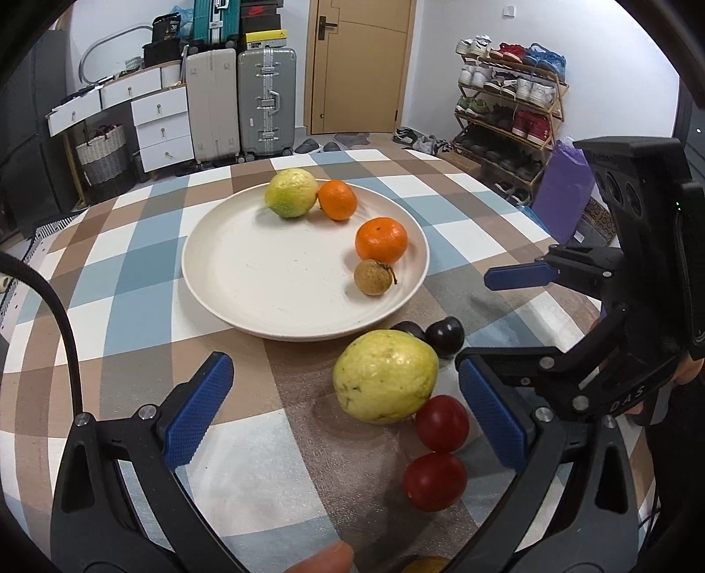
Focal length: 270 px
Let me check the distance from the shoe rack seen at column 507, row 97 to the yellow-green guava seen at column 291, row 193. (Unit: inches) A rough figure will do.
Around 66 in.
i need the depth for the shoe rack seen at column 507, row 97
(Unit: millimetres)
Close to 1135 mm.
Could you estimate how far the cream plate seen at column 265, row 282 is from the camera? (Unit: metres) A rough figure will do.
0.23 m.
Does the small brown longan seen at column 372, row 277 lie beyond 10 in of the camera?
No
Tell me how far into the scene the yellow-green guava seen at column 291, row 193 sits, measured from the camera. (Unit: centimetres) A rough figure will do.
About 26 cm.
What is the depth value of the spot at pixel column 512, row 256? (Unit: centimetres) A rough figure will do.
Maybe 30 cm.
